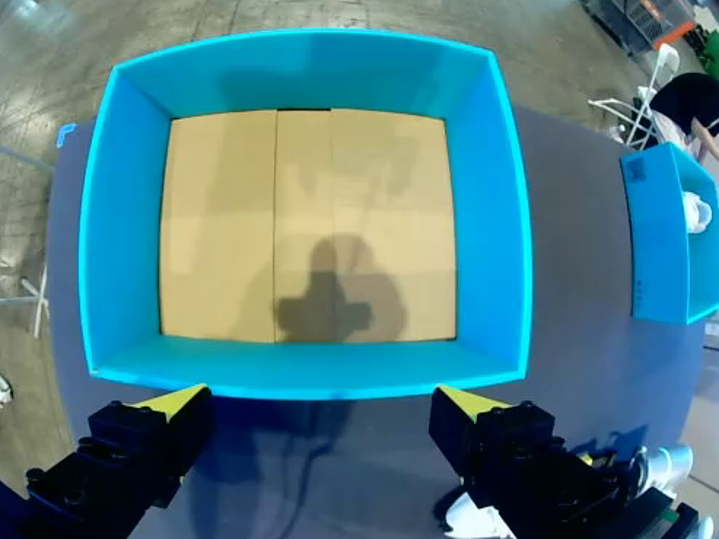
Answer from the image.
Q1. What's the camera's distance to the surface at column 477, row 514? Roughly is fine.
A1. 0.31 m.

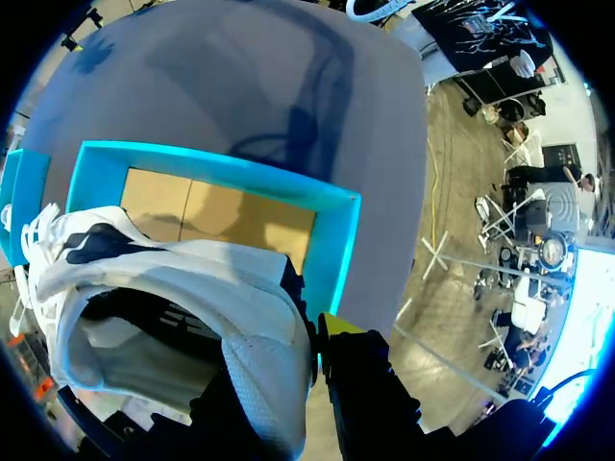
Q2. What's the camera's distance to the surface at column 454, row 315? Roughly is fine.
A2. 1.59 m.

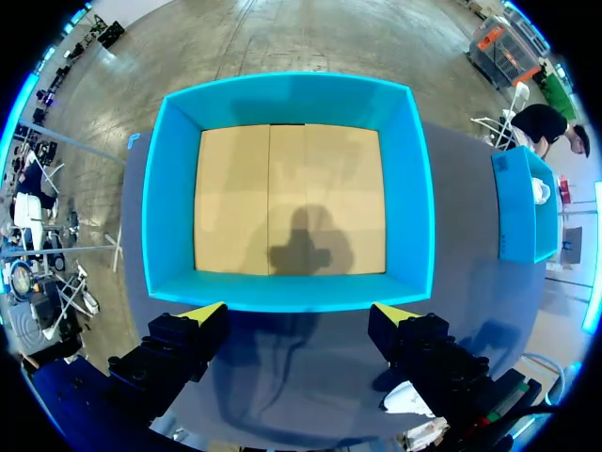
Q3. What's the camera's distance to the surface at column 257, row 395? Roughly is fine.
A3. 0.34 m.

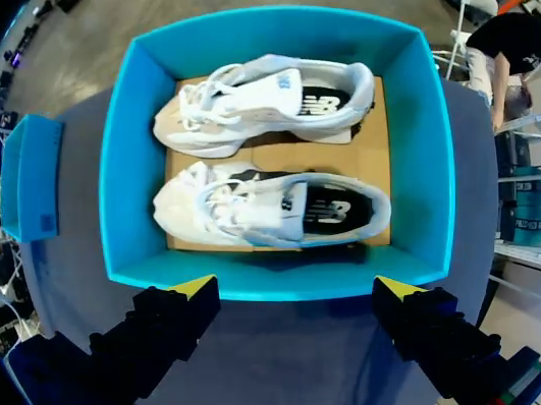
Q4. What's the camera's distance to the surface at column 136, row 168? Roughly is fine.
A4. 0.24 m.

